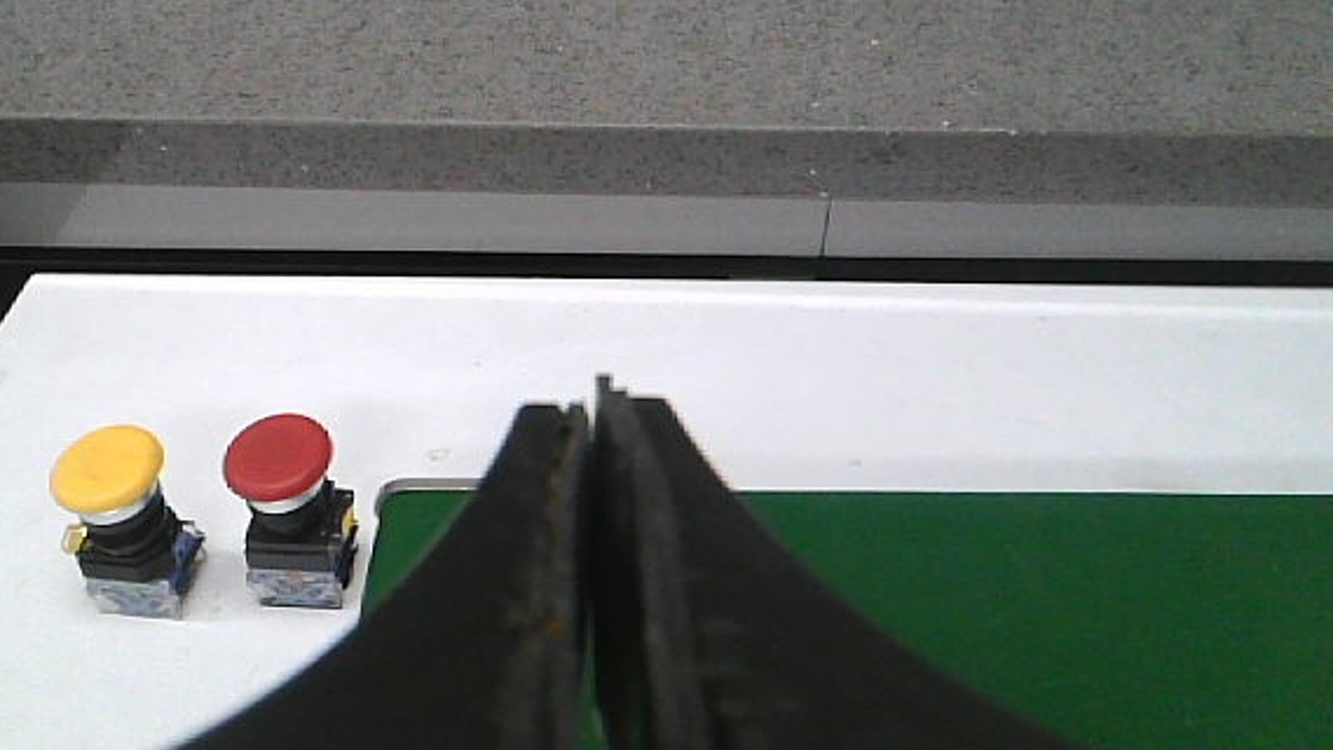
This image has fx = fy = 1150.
<question>Is the yellow mushroom-head push button at pixel 139,554 too big across to fit between gripper fingers set to 5 cm? Write 1 for yes and 0 for no.</question>
<answer>0</answer>
<question>camera frame: the location of the yellow mushroom-head push button at pixel 139,554 relative to the red button at pixel 279,455, as left/right, up/down, forward/back distances? Measure in centimeters.</question>
<answer>left 6 cm, then down 4 cm, then forward 1 cm</answer>
<question>Does the red button at pixel 279,455 measure wider than 2 cm? Write 1 for yes and 0 for no.</question>
<answer>1</answer>
